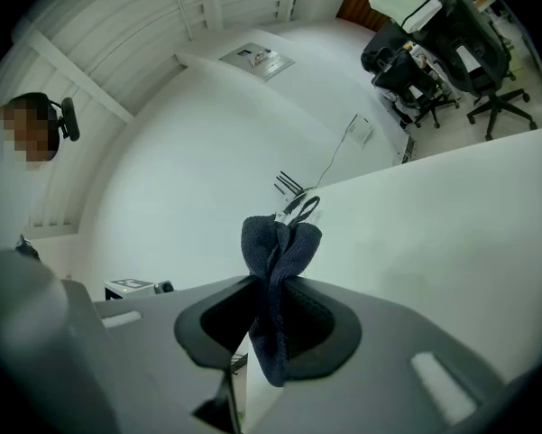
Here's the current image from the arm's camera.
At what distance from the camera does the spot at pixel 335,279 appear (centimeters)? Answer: ~24.3cm
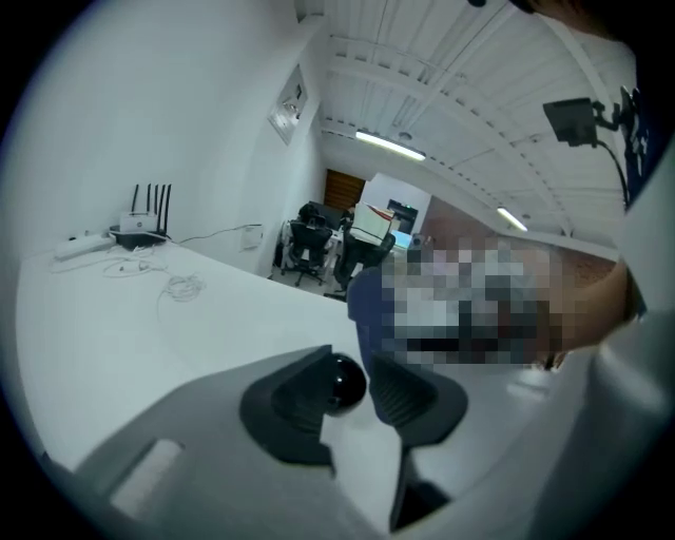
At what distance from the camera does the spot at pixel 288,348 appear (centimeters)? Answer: ~26.6cm
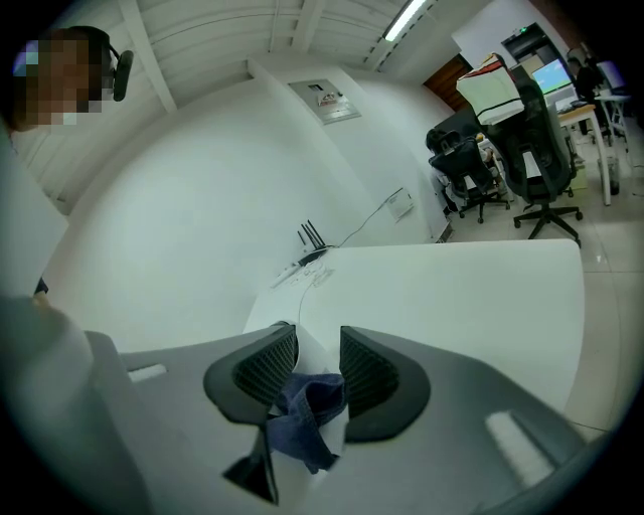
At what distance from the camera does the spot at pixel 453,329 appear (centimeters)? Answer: ~13.2cm
